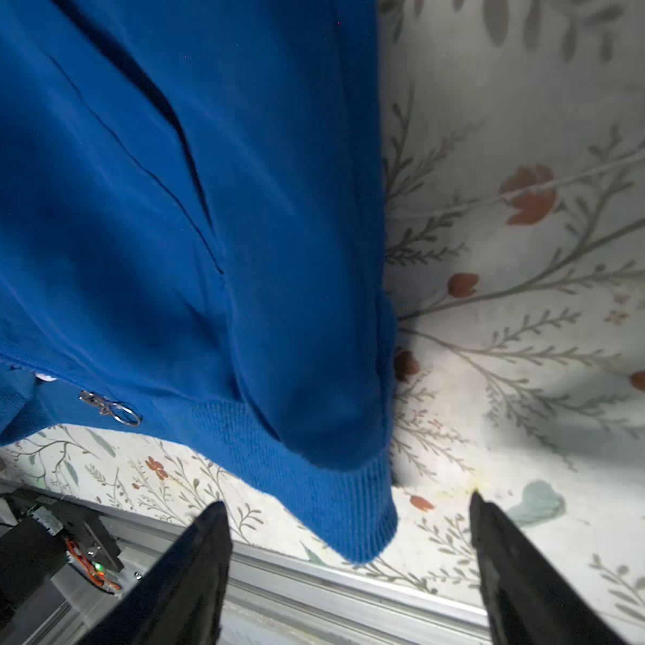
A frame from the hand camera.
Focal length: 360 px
Query: How far off are the gripper fingertips from the zipper slider located at column 109, row 408 in centimeters? Answer in a sentence.
Result: Measured from the fingertips, the zipper slider located at column 109, row 408 is 17.2 cm away.
